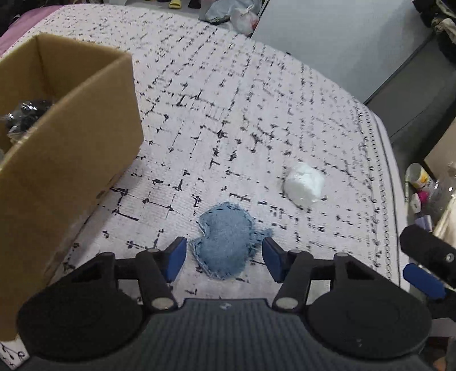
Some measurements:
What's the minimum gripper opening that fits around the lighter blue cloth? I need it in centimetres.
approx. 5.3 centimeters
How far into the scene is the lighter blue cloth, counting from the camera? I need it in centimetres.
approx. 17.2 centimeters
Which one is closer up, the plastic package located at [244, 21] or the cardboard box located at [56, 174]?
the cardboard box
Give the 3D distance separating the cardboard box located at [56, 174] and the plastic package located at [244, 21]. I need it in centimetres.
approx. 142.7 centimeters
